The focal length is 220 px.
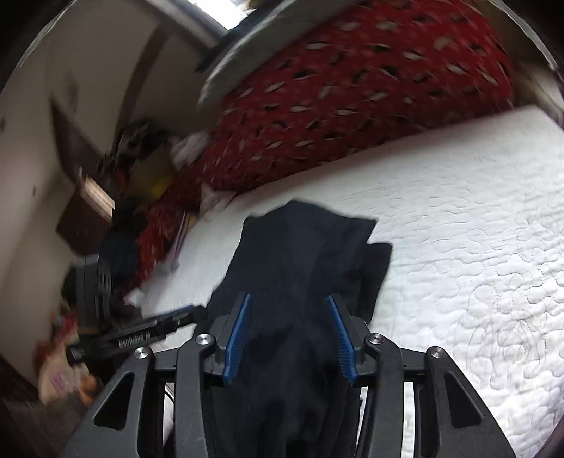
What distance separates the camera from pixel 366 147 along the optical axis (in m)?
0.437

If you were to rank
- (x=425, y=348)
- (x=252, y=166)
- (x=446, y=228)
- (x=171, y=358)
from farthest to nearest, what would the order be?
(x=252, y=166), (x=446, y=228), (x=425, y=348), (x=171, y=358)

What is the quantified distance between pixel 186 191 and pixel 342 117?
73.2cm

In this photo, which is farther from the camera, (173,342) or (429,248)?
(173,342)

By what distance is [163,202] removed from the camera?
0.941m

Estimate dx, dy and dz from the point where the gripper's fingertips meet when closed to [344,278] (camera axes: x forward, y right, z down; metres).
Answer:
(0.049, 0.050, -0.001)

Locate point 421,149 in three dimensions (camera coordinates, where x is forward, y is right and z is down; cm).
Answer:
(29.6, 23.5, -14.9)

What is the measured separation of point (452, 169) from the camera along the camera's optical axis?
22.4cm

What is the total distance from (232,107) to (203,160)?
0.270 metres

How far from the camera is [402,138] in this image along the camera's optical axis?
36.2cm

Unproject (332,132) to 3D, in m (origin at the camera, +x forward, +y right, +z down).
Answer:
(0.446, 0.110, -0.236)

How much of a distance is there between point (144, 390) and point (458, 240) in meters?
0.262

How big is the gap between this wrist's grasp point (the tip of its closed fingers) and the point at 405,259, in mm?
153

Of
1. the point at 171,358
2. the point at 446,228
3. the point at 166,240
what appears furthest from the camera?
the point at 166,240

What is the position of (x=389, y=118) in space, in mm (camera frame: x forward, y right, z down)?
(362, 218, -244)

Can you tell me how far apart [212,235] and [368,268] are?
0.536m

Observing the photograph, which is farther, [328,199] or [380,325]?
[328,199]

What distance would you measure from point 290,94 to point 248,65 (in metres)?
0.119

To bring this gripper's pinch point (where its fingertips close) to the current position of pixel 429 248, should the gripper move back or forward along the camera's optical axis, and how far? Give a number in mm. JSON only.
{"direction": "forward", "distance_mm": 65}

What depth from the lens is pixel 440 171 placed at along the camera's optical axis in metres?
0.240

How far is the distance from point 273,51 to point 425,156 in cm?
35.7

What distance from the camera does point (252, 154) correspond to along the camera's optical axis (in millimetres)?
591

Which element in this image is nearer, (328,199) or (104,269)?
(104,269)

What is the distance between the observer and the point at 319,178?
45.7cm

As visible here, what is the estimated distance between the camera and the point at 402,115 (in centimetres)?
34.5

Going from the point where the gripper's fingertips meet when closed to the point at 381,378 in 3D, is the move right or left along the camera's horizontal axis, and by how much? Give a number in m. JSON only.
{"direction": "right", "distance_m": 0.029}

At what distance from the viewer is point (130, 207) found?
90.7cm
